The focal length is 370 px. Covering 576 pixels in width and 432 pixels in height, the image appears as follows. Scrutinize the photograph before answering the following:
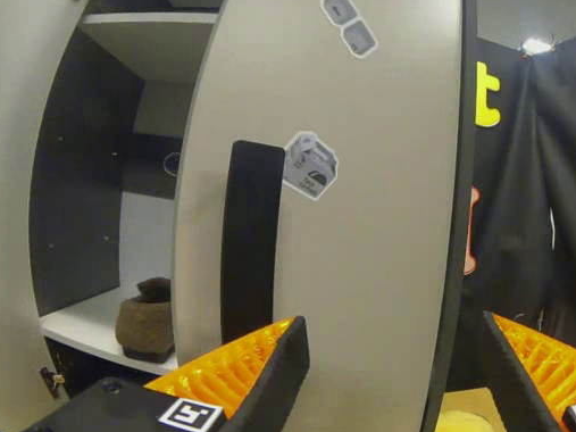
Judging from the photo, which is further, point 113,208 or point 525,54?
point 525,54

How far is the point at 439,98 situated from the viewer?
1.058 ft

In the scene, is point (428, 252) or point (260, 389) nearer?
point (260, 389)

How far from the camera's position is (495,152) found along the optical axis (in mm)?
1048

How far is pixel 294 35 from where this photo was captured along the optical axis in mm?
289

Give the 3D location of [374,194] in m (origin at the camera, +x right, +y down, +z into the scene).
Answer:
(0.078, -0.021, 0.319)

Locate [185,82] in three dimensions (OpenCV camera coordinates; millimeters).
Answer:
(-211, -275, 637)

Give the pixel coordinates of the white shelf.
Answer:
(80, 324)

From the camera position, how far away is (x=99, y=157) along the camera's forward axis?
57.6 cm

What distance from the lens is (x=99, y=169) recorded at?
583 millimetres

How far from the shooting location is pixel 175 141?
26.06 inches

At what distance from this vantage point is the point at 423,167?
325 mm

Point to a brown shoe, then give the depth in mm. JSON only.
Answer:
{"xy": [147, 321], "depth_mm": 393}

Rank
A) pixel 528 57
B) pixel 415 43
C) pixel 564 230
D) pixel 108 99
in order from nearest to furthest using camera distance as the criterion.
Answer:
pixel 415 43 < pixel 108 99 < pixel 564 230 < pixel 528 57

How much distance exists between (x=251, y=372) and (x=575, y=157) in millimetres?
1172

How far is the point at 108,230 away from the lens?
63.4 cm

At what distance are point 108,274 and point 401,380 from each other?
551 mm

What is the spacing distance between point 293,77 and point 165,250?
49.8cm

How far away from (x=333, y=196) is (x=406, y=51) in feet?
0.60
